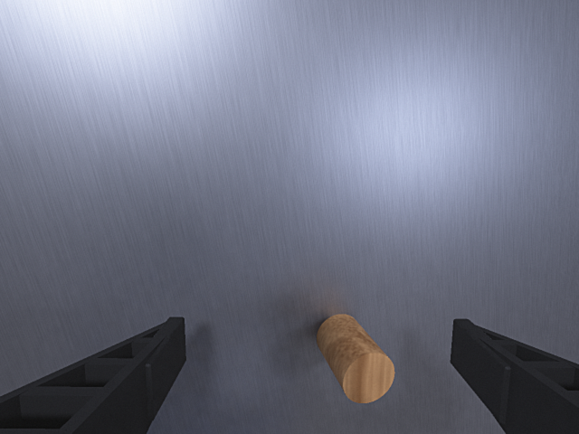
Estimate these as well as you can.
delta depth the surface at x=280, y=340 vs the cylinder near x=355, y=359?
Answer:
Roughly 2.9 cm.
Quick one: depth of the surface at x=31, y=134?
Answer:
Roughly 12.9 cm.
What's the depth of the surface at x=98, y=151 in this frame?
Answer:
Roughly 13.6 cm.
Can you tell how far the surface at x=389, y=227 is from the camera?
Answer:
Roughly 17.6 cm.
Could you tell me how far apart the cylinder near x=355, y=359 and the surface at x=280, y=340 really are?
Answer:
Roughly 4.3 cm.
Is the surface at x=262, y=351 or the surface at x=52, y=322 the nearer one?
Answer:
The surface at x=52, y=322.
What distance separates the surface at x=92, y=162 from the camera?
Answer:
Roughly 13.6 cm.
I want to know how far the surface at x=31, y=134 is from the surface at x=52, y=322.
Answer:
Roughly 7.8 cm.
